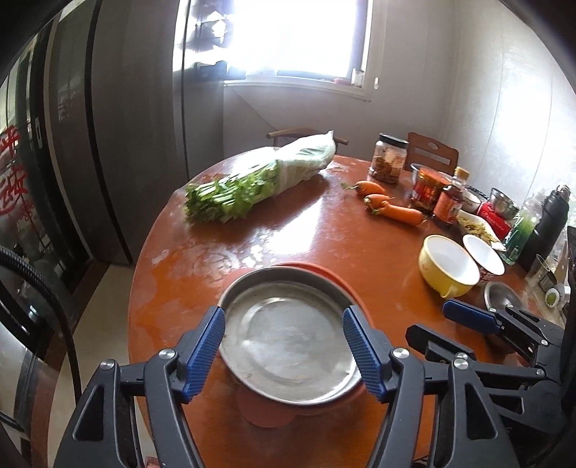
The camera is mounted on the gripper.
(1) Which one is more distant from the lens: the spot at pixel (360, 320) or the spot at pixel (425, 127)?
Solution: the spot at pixel (425, 127)
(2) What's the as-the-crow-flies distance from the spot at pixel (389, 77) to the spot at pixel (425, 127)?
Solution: about 45 centimeters
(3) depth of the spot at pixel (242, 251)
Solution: about 30 centimeters
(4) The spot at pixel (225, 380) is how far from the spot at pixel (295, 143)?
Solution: about 53 centimeters
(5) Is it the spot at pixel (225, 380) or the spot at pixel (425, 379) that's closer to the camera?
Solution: the spot at pixel (425, 379)
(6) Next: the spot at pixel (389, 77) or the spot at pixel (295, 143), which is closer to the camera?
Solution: the spot at pixel (295, 143)
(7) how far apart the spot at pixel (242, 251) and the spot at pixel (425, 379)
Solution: about 27 centimeters
